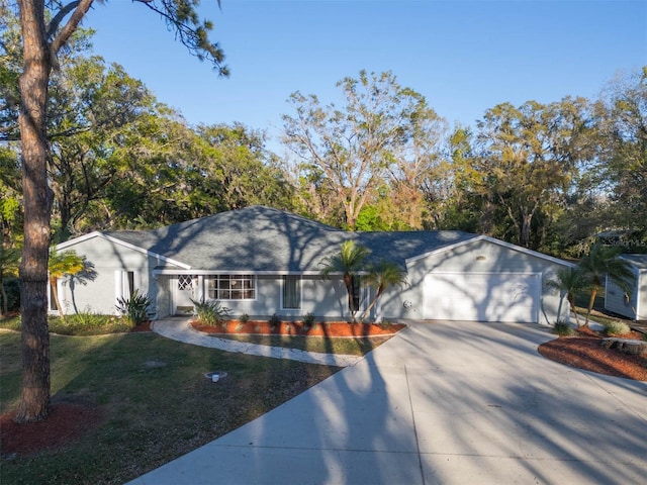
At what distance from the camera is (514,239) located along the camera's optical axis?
1522 inches

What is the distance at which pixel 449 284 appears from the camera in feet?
52.2

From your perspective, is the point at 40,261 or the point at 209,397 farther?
the point at 209,397

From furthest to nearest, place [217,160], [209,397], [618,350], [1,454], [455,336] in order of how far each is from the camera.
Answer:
[217,160]
[455,336]
[618,350]
[209,397]
[1,454]

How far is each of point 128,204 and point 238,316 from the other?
52.4 ft

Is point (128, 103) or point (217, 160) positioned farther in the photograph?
point (217, 160)

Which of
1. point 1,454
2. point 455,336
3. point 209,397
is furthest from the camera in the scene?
point 455,336

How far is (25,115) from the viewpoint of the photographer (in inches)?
259

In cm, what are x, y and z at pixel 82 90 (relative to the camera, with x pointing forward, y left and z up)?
(2080, 1208, 763)

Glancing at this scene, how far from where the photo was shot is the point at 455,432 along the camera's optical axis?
264 inches

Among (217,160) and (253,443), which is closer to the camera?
(253,443)

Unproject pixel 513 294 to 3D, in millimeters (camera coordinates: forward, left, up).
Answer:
(15680, -7163, -1967)

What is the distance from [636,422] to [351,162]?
29434 millimetres

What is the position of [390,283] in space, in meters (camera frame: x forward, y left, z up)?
(13.98, -2.27, -1.38)

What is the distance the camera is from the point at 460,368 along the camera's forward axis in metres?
10.1

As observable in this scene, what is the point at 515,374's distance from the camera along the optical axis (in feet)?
31.7

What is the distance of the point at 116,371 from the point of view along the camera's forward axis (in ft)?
31.0

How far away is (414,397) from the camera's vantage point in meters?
8.17

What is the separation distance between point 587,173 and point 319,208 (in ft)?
68.0

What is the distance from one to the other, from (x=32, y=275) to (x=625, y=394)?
36.9 feet

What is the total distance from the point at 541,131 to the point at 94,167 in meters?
31.7

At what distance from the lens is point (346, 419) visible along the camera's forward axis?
712 cm

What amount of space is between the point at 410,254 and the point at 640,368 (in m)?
8.59
